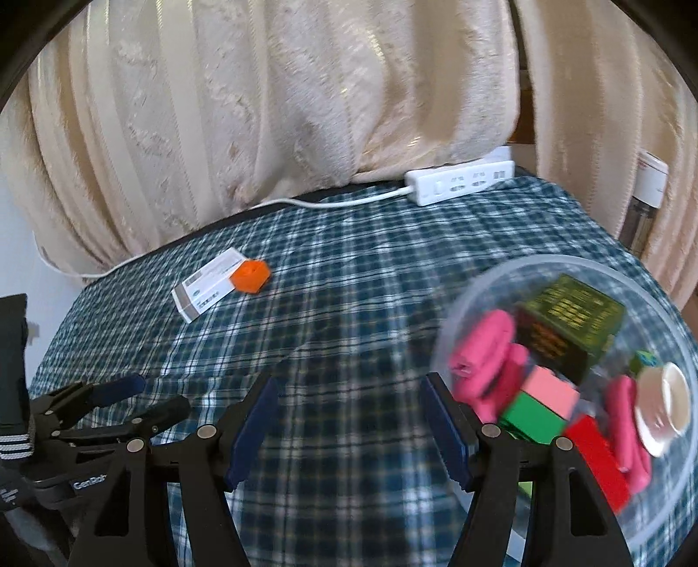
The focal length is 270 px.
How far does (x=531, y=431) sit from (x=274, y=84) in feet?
1.354

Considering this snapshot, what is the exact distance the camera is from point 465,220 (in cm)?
29.3

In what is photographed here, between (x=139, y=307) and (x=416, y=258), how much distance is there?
1.330ft

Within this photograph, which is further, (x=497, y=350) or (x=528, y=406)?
(x=497, y=350)

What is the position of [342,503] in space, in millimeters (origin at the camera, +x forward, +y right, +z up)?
(123, -5, -112)

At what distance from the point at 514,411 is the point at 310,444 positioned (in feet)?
0.396

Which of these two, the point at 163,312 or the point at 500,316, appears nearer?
the point at 500,316

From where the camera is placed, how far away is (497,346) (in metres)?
0.141

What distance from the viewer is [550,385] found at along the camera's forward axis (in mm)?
111

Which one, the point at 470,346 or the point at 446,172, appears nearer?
the point at 470,346

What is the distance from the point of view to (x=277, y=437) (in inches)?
6.31

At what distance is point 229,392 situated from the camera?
191 mm

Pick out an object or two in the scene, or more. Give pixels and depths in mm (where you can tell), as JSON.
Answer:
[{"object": "small white cup", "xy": [663, 404]}, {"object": "clear plastic bowl", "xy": [681, 349]}, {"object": "red block", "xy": [600, 458]}, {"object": "dark green box", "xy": [567, 323], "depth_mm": 126}, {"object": "pink block", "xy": [552, 391], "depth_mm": 108}, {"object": "green block", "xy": [535, 419], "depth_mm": 103}]

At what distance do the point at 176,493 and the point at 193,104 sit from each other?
51.4cm

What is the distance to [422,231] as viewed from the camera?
0.293 meters

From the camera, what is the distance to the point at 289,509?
123 millimetres

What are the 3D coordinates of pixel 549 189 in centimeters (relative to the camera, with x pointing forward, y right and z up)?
(30.9, 31.3, 18.4)

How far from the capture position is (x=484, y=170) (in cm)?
32.3
